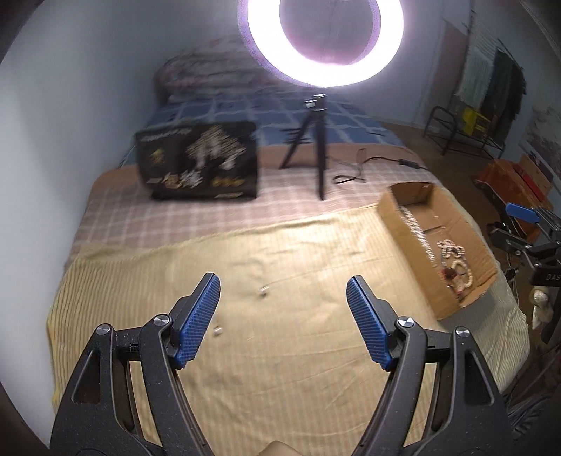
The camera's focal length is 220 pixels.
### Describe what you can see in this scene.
A table covered with a pale yellowish cloth holds a couple of tiny items, an open cardboard box with cords inside, and a dark patterned case or box. A lit ring light stands on a small tripod toward the back. Behind the table are a bed with blue bedding and some clothes hanging on a rack.

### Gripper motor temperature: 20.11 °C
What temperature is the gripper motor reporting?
The gripper motor is reporting 20.11 °C.

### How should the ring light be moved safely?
Hold it by its tripod stand, keep it upright, and take care not to pull on its cable.

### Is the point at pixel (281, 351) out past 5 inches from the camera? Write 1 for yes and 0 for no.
1

